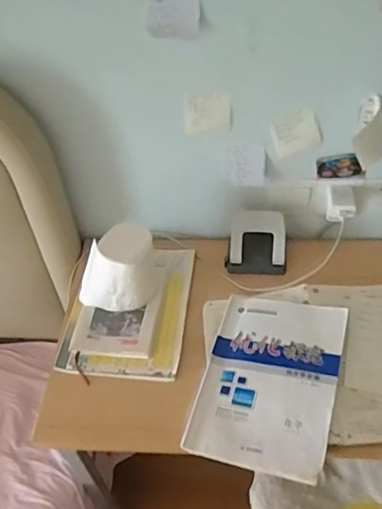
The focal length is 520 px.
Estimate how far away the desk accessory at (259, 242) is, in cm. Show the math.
Endpoints: (257, 210), (257, 274)
True size ≈ 12.5 cm
Apparent size = 274 - 210 = 64 px
Distance = focal length × true size / apparent size = 520 × 12.5 / 64 = 101.6 cm
